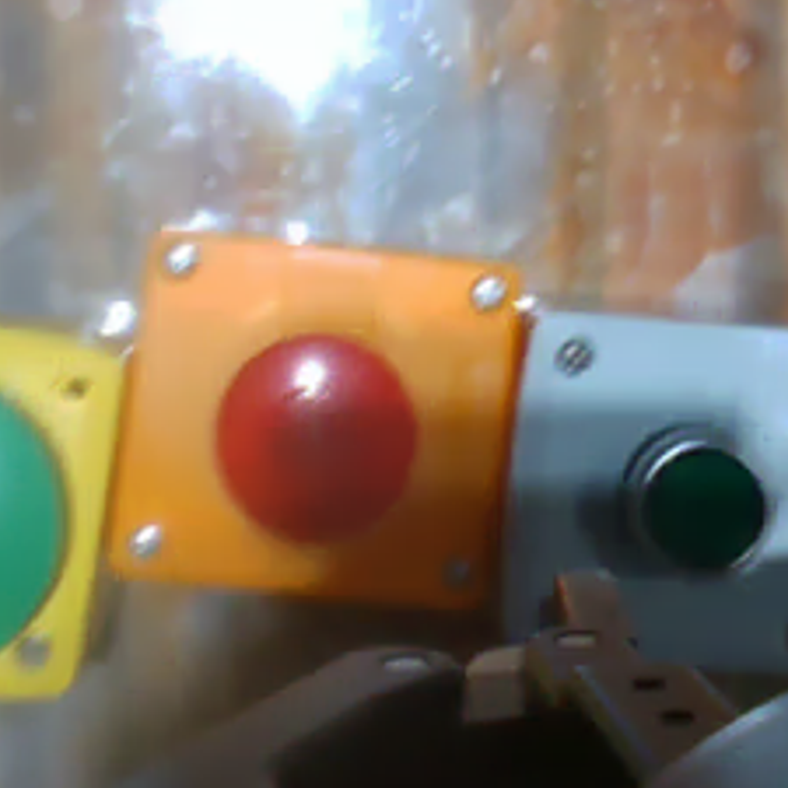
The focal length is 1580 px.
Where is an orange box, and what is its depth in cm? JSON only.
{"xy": [323, 383], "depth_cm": 30.6}
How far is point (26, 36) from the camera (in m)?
0.383
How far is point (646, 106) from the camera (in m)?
0.396
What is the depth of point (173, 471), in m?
0.324
